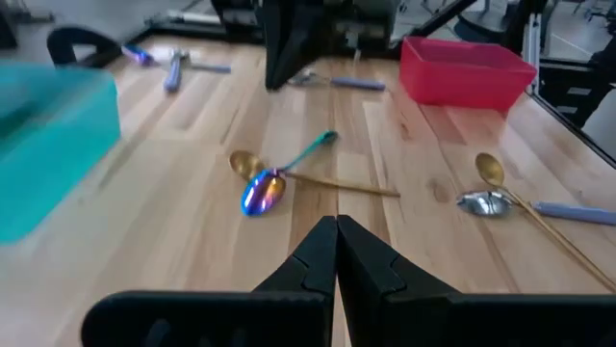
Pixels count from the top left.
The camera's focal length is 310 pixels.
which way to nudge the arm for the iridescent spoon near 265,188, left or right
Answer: Left.
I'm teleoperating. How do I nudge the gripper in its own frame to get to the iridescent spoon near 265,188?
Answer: Left 5.3 cm; down 5.5 cm; forward 17.3 cm.
